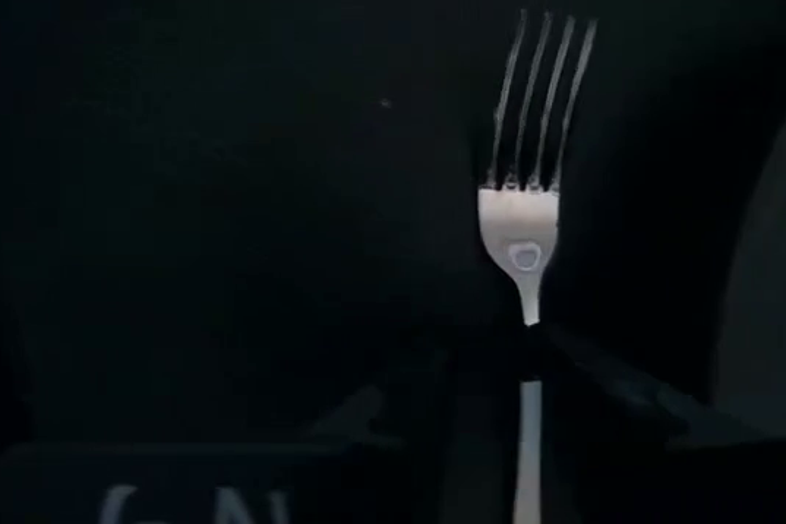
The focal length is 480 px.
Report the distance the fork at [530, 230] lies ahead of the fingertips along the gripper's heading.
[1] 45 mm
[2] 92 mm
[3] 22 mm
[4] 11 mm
4
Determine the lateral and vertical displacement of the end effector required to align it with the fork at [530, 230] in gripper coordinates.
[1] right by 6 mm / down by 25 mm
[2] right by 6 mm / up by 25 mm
2
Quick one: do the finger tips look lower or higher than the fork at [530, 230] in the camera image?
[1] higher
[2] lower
2
